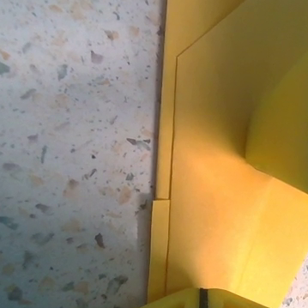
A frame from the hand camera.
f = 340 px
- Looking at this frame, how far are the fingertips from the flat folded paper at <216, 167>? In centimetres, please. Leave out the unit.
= 3.9
